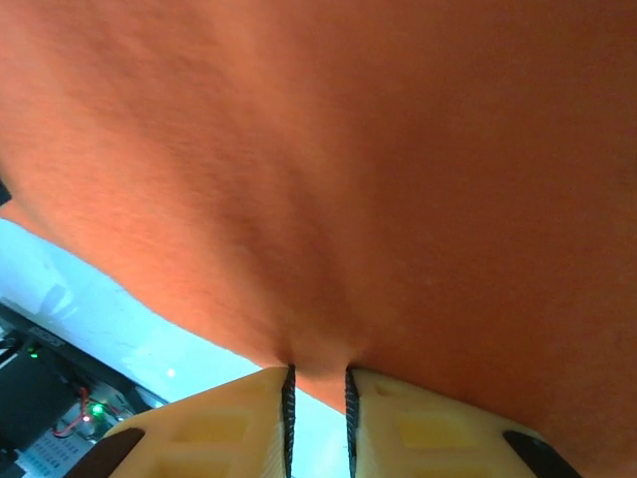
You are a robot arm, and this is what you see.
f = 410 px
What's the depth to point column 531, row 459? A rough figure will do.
6cm.
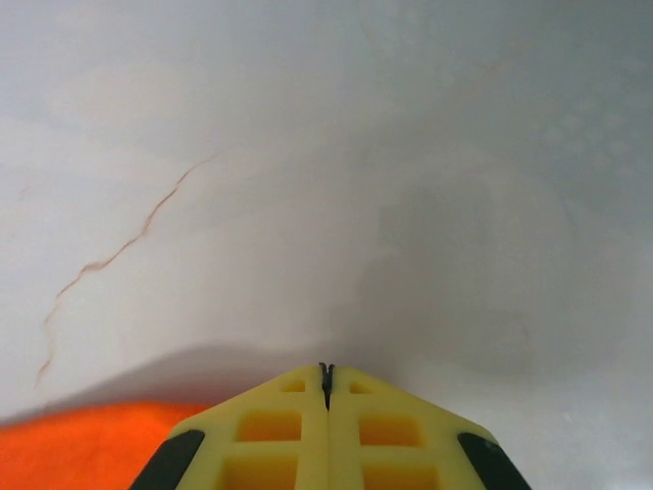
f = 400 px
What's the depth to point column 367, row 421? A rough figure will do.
7cm.
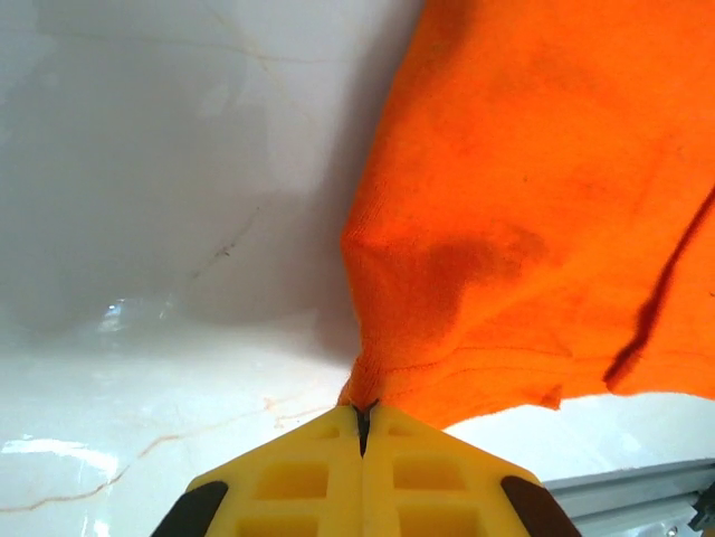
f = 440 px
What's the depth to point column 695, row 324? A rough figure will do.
18cm.
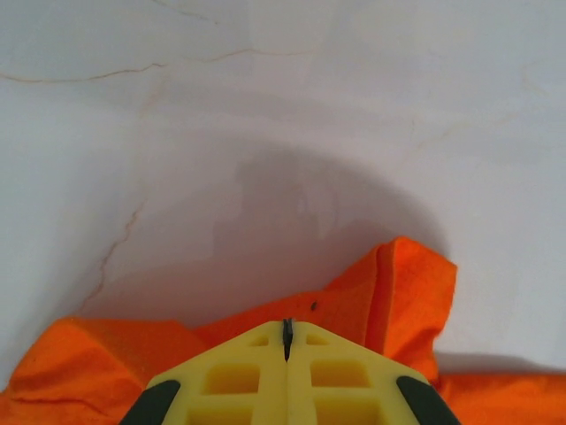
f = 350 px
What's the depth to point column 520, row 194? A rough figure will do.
17cm.
